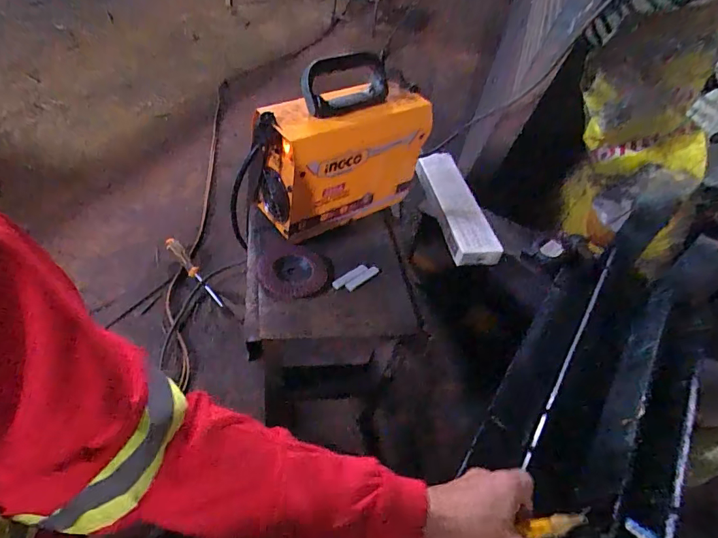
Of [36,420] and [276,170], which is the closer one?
[36,420]

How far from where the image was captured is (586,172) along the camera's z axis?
99.8cm

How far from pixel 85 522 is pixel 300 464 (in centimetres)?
13.9

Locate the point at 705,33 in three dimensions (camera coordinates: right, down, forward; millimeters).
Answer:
(636, -436, 888)

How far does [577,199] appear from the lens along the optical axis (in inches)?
41.66

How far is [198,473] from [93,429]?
10.1 cm

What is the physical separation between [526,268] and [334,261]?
405mm

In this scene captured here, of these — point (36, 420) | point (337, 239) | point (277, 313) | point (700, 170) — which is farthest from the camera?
point (700, 170)

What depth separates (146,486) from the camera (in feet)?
0.879

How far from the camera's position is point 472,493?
353mm

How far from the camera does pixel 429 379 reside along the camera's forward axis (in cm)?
91.1

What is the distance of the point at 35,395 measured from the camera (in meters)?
0.193

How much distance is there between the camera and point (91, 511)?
256mm

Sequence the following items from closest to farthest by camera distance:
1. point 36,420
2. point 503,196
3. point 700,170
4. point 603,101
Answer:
point 36,420 → point 603,101 → point 700,170 → point 503,196

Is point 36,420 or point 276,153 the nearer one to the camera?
point 36,420

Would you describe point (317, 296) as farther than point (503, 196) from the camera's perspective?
No

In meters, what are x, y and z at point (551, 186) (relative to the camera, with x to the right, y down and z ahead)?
(0.433, -0.189, 1.060)

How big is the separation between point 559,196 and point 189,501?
40.29 inches

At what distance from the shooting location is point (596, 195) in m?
1.026

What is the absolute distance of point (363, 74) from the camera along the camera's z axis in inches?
26.07

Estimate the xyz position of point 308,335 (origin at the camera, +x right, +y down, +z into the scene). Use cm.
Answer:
(-6.7, 8.6, 57.1)

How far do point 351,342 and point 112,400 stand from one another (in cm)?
48.1

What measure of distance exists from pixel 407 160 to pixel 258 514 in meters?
0.561
